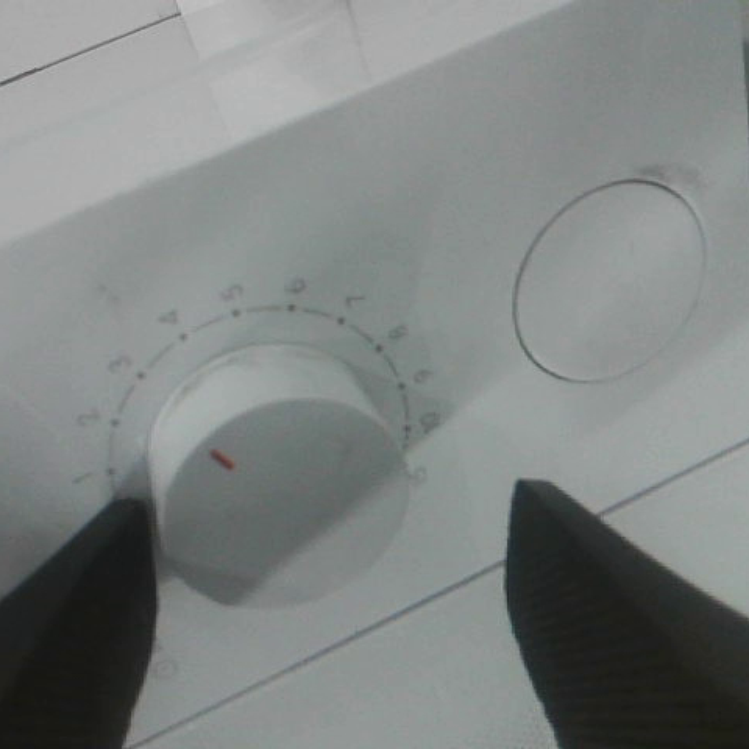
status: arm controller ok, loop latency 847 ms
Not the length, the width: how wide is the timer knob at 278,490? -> 3.6 centimetres
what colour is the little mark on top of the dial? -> the little mark is red.
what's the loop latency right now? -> 847 ms
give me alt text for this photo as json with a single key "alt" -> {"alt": "a pale dial with a numbered scale on a panel, seen between two dark gripper fingers"}
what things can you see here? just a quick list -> a dial knob, a round flat button or cover, a panel, two dark gripper fingers
